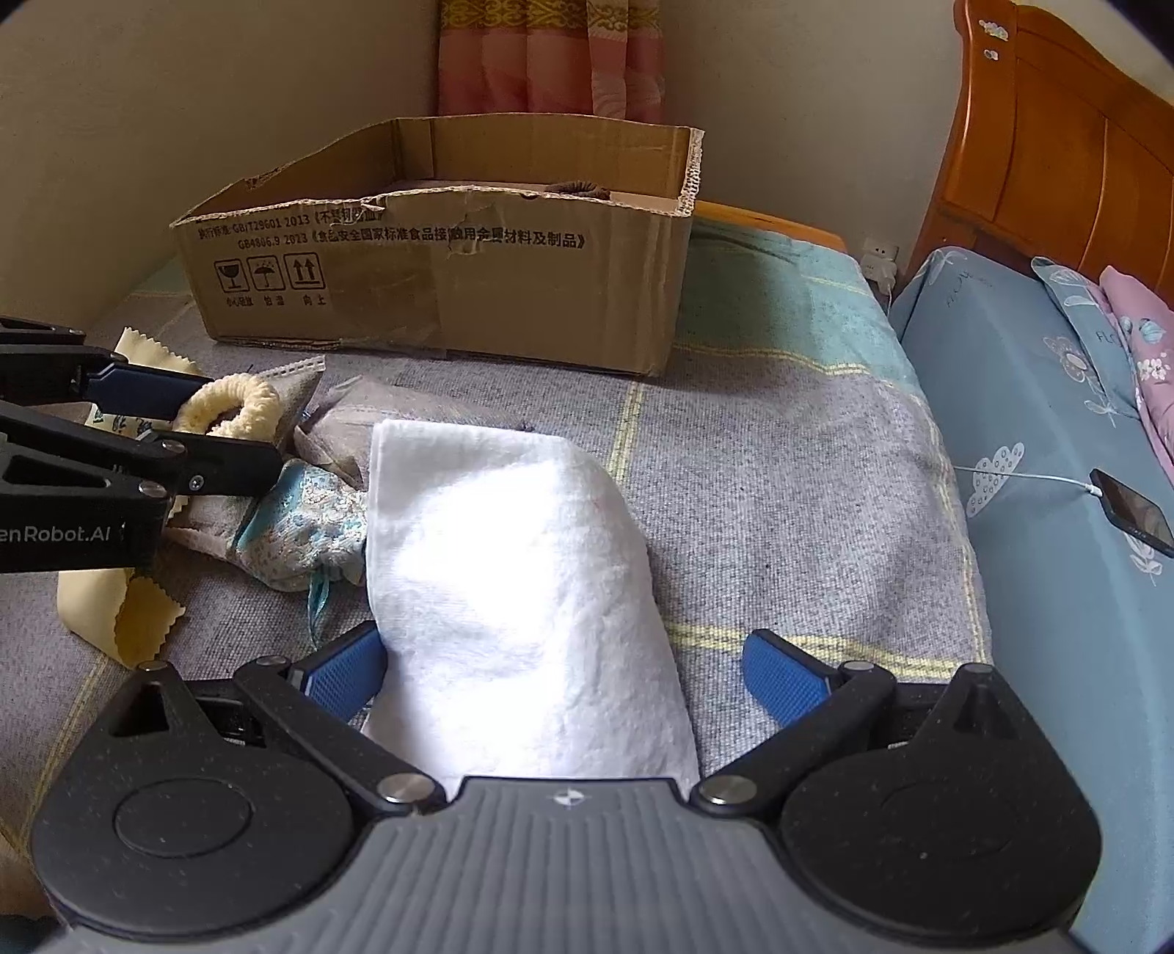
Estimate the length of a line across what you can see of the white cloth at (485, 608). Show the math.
Physical span: about 6.8 cm
Edges: (371, 608), (656, 608)
Span in the image = 656 - 371 = 285 px
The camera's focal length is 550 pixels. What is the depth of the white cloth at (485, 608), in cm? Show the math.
Distance from the camera = focal length * physical span / span in the image = 550 * 6.8 / 285 = 13.1 cm
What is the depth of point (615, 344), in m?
0.214
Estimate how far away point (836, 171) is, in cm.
91.6
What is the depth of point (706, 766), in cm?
12.2
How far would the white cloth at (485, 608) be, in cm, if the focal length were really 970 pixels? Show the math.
Distance from the camera = focal length * physical span / span in the image = 970 * 6.8 / 285 = 23.1 cm
